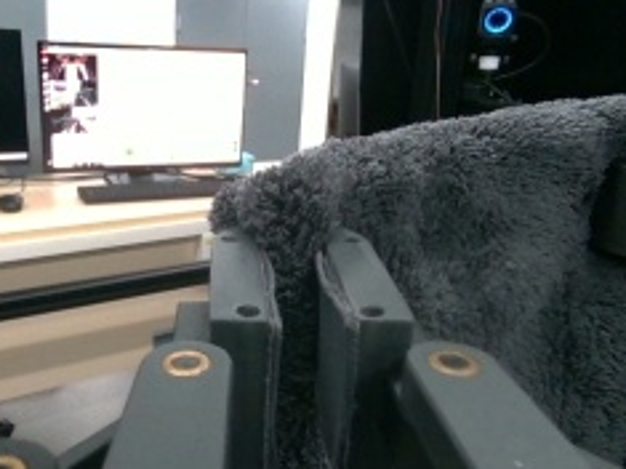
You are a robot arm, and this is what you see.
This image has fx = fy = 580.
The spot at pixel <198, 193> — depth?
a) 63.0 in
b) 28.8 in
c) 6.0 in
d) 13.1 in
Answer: a
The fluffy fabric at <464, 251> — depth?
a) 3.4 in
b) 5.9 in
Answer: b
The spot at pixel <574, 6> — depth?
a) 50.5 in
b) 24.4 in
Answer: a
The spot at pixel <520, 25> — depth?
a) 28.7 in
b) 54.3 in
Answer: b
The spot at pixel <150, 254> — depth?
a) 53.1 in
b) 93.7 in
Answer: a
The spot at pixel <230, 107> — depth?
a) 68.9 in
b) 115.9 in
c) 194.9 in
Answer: a
